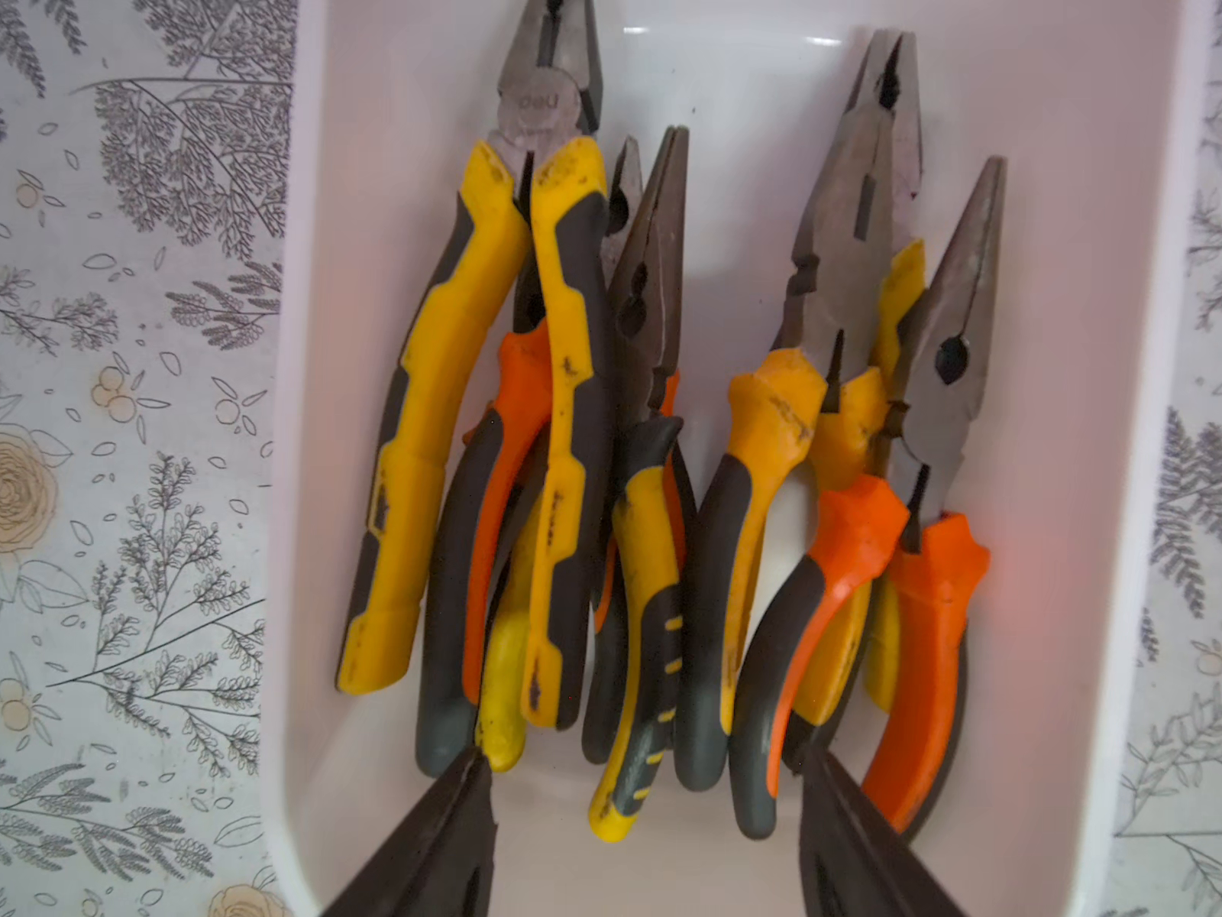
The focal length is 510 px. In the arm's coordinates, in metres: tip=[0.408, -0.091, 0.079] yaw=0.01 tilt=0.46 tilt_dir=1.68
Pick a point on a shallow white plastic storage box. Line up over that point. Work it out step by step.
Shallow white plastic storage box: at (1065, 87)
Going straight down, the gripper lands at: (663, 707)
Offset right in the image ≈ 0.084 m
Offset up in the image ≈ 0.126 m
Image right, in the arm's axes = (cos(yaw), sin(yaw)) = (cos(0.01), sin(0.01)) = (1.000, 0.010)
Image up, in the arm's axes = (-sin(yaw), cos(yaw)) = (-0.010, 1.000)
Move = offset right × image right + offset up × image up = 0.084 × (1.000, 0.010) + 0.126 × (-0.010, 1.000) = (0.083, 0.127) m
Goal = tip + move = (0.408, -0.091) + (0.083, 0.127) = (0.491, 0.036) m
Length of the move = √(0.083² + 0.127²) = 0.152 m
Already lined up (within 0.02 m)? 0.152 ≥ 0.02, so no
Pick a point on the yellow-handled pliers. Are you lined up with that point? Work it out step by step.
Yellow-handled pliers: at (531, 199)
Going straight down, the gripper lands at: (663, 707)
Offset right in the image ≈ -0.032 m
Offset up in the image ≈ 0.112 m
Image right, in the arm's axes = (cos(yaw), sin(yaw)) = (cos(0.01), sin(0.01)) = (1.000, 0.010)
Image up, in the arm's axes = (-sin(yaw), cos(yaw)) = (-0.010, 1.000)
Move = offset right × image right + offset up × image up = -0.032 × (1.000, 0.010) + 0.112 × (-0.010, 1.000) = (-0.033, 0.112) m
Goal = tip + move = (0.408, -0.091) + (-0.033, 0.112) = (0.375, 0.021) m
Length of the move = √((-0.033)² + 0.112²) = 0.117 m
Lined up (within 0.02 m)? 0.117 ≥ 0.02, so no
